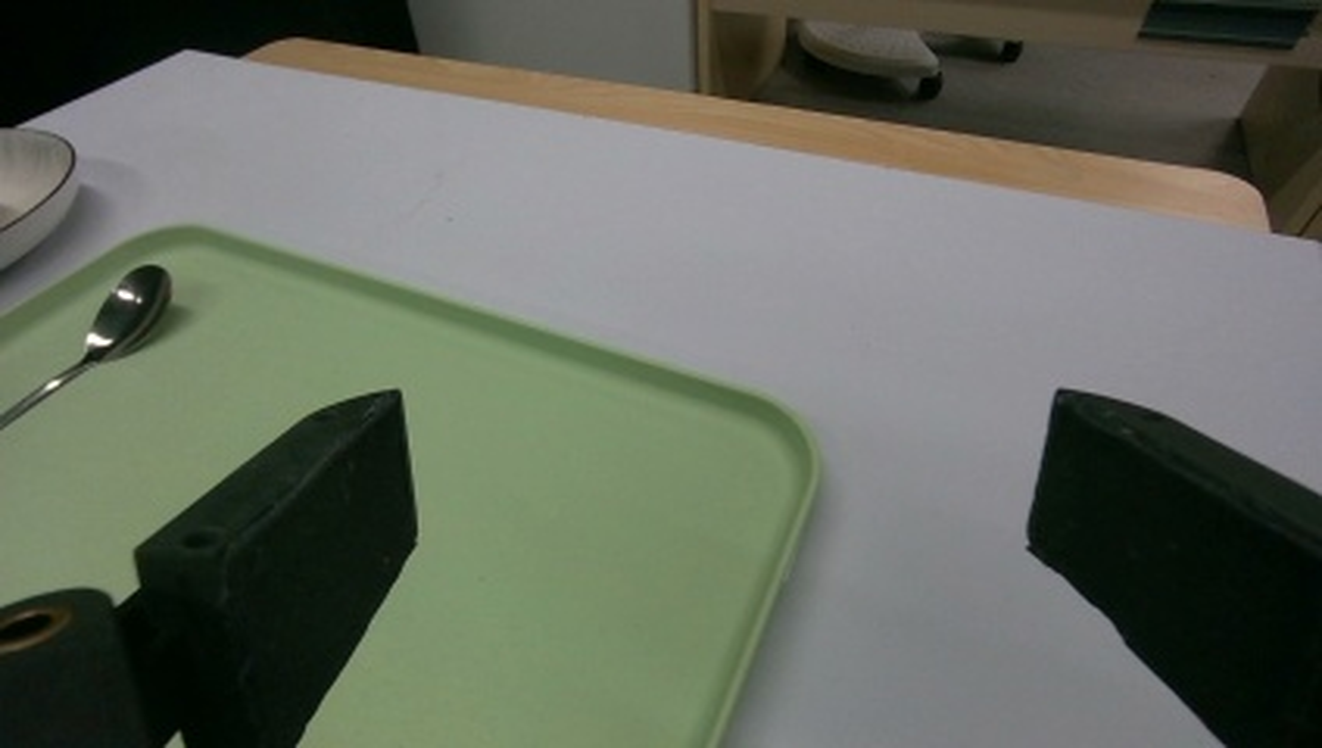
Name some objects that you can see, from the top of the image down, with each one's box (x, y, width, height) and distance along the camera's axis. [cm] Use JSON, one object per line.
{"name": "office chair", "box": [795, 22, 228, 78], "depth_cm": 165.9}
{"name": "wooden desk", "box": [246, 41, 1023, 190], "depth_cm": 39.2}
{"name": "wooden desk", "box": [0, 53, 1322, 695], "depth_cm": 28.9}
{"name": "green tray", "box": [0, 228, 820, 520], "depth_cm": 22.3}
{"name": "silver spoon", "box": [0, 265, 171, 165], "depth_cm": 31.3}

